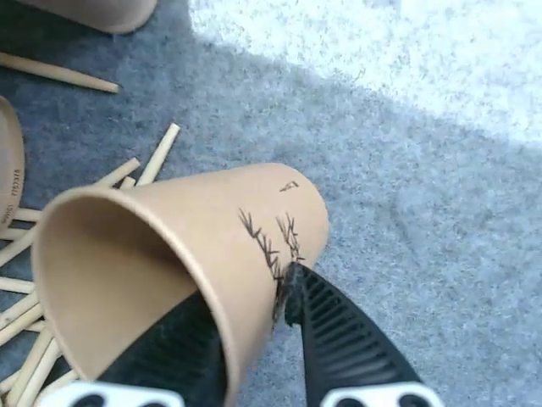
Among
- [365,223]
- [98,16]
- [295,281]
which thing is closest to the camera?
[295,281]

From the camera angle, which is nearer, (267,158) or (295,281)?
(295,281)

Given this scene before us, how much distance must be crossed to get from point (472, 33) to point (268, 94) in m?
0.101

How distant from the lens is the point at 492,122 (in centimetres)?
18.9

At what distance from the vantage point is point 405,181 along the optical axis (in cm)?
18.9

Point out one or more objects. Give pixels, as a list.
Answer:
- paper cup (182, 233)

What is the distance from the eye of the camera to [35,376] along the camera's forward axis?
17.1cm

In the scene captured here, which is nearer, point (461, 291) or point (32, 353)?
point (32, 353)

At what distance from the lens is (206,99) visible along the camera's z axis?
0.175m

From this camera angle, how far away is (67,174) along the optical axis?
0.571 feet

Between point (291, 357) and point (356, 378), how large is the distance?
12.5 cm

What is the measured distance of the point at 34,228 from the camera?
0.174 metres

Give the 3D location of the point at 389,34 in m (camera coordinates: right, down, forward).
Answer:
(0.050, -0.079, 0.178)

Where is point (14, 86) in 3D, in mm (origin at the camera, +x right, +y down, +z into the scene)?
(-116, -51, 167)

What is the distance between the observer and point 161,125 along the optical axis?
17.5cm

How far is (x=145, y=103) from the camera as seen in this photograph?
6.81 inches

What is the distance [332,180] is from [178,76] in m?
0.086

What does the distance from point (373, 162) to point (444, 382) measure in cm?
12.7
